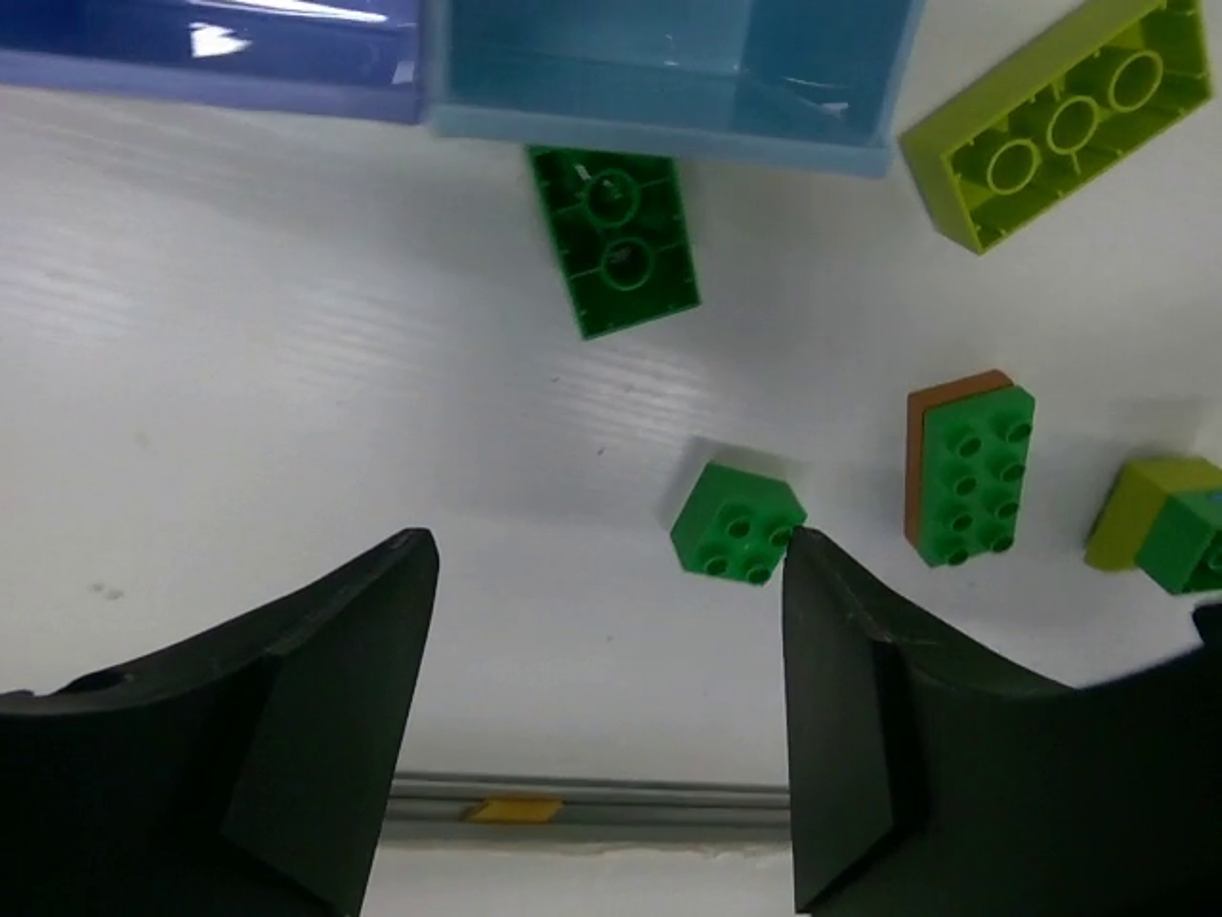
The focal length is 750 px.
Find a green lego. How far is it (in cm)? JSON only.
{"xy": [1117, 71], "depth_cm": 17.4}
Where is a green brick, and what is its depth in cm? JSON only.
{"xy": [736, 524], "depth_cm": 24.1}
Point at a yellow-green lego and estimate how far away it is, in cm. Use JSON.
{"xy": [1142, 486], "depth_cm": 27.0}
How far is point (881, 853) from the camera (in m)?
0.083
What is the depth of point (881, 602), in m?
0.104
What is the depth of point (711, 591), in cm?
27.8
